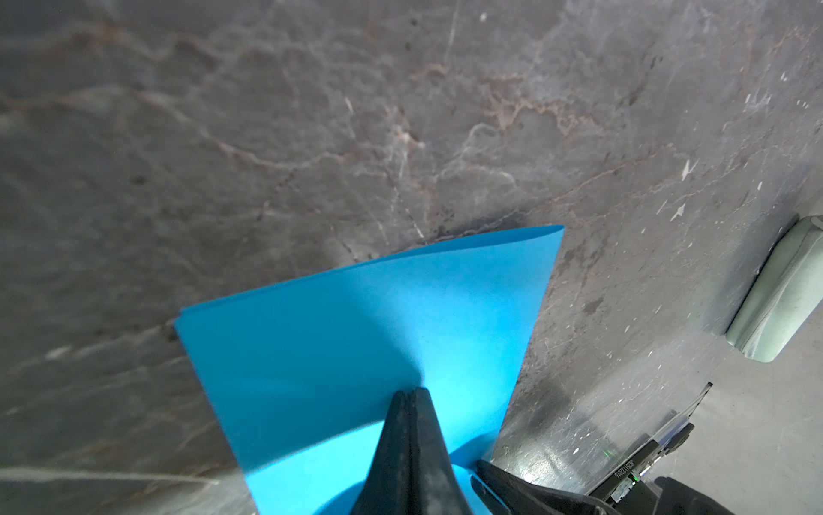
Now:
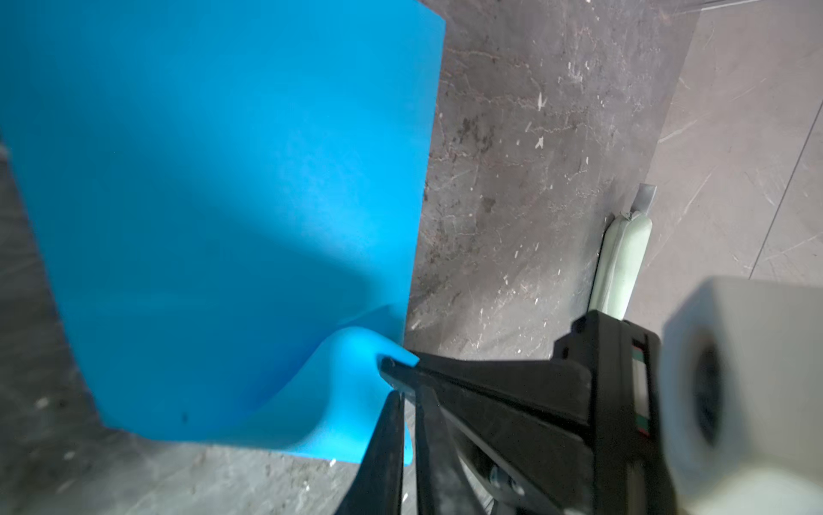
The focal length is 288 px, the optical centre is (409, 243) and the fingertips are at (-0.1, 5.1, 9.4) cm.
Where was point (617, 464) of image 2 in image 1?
out of view
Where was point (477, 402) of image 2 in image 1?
out of view
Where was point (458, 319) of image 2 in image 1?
[546, 409]
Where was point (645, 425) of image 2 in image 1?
out of view
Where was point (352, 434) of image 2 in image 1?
out of view
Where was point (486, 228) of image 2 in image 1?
[587, 327]
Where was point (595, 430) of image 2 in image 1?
out of view
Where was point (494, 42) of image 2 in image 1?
[617, 154]
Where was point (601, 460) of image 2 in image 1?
out of view
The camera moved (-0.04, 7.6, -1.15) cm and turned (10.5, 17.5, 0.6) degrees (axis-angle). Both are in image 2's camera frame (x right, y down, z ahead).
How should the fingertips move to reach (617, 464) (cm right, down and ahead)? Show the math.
Match in image 1: out of view, so can't triangulate
Depth ≈ 9.0 cm
Right of the camera ≈ 6.5 cm
Down from the camera ≈ 6.4 cm
Offset = (right, down, depth) − fingertips = (6.5, 6.4, 9.0) − (-0.1, 5.1, 9.4) = (6.6, 1.3, -0.4) cm
Would the fingertips close on that exact spot? no
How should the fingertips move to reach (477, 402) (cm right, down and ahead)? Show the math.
Match in image 1: out of view, so can't triangulate
Depth ≈ 10.5 cm
Right of the camera ≈ 2.5 cm
Down from the camera ≈ 5.4 cm
Offset = (right, down, depth) − fingertips = (2.5, 5.4, 10.5) − (-0.1, 5.1, 9.4) = (2.6, 0.3, 1.1) cm
Would the fingertips close on that exact spot? maybe
